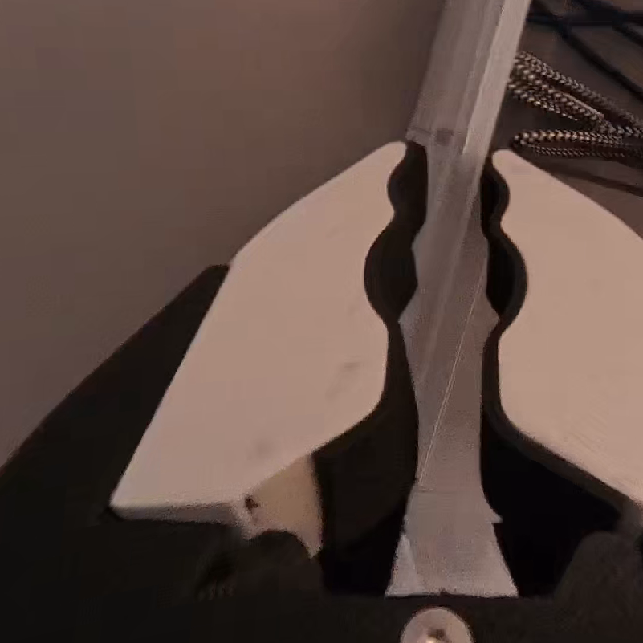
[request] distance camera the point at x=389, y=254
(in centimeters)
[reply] 9.9 centimeters
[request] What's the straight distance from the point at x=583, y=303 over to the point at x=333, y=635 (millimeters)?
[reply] 50 millimeters
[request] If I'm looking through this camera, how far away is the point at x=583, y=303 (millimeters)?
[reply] 83 millimeters
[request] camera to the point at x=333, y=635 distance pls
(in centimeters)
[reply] 5.7 centimeters
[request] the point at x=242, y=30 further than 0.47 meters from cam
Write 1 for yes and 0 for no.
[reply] 0
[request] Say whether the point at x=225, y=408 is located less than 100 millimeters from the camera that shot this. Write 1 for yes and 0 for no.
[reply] 1
